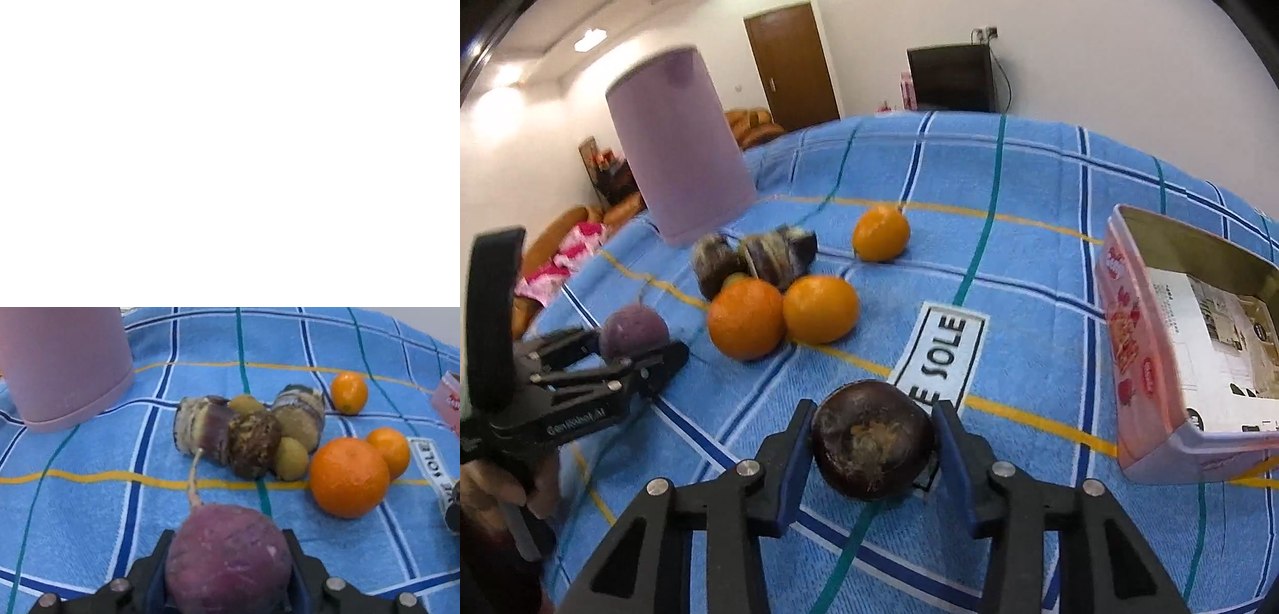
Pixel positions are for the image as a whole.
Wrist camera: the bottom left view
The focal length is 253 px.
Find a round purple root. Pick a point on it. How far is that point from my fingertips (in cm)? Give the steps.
Where the fingertips would meet: pixel (227, 538), depth ≈ 13.1 cm
Round purple root: pixel (229, 568), depth ≈ 7.1 cm
Forward = object depth - fingertip depth = 7.1 - 13.1 = -6.0 cm
Right of the fingertips ≈ 0.1 cm
Down from the fingertips ≈ -0.7 cm
Total distance = sqrt(forward^2 + right^2 + down^2) = sqrt((-6.0)^2 + 0.1^2 + (-0.7)^2) = 6.0 cm
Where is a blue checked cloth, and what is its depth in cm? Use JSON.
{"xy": [69, 520], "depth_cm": 12.9}
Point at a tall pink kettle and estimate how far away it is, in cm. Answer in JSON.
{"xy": [49, 310], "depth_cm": 12.3}
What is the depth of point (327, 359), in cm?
25.5
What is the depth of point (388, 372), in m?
0.255
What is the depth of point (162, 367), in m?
0.246
